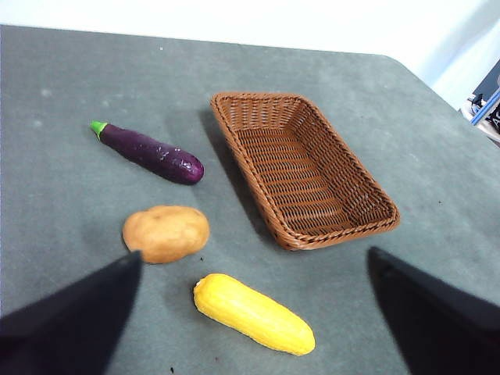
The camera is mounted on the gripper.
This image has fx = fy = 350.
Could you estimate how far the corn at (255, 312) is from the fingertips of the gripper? It measures 23.3 centimetres.
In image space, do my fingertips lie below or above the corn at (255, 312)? The fingertips appear above the corn at (255, 312) in the 2D image.
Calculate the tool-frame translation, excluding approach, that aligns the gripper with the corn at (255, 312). The gripper should go 0.1 centimetres left and 16.3 centimetres down.
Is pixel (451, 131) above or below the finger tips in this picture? In the picture, pixel (451, 131) is above the finger tips.
